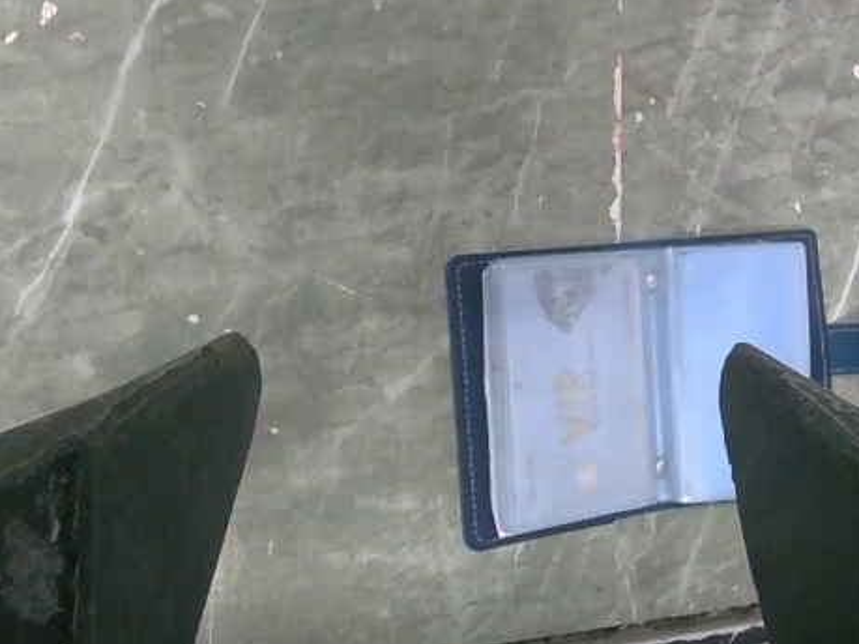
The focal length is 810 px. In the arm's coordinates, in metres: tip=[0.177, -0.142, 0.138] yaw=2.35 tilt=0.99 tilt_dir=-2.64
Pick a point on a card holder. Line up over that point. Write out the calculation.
Card holder: at (596, 328)
Where the gripper would land: (352, 325)
Error right in the image ≈ 0.085 m
Error up in the image ≈ -0.001 m
Image right, in the arm's axes = (cos(yaw), sin(yaw)) = (cos(2.35), sin(2.35)) = (-0.703, 0.711)
Image up, in the arm's axes = (-sin(yaw), cos(yaw)) = (-0.711, -0.703)
Move = error right * image right + error up * image up = 0.085 * (-0.703, 0.711) + (-0.001) * (-0.711, -0.703) = (-0.059, 0.061) m
New position = tip + move = (0.177, -0.142) + (-0.059, 0.061) = (0.118, -0.081) m
Distance to move = sqrt((-0.059)^2 + 0.061^2) = 0.085 m
Already lined up (within 0.02 m)? 0.085 >= 0.02, so no
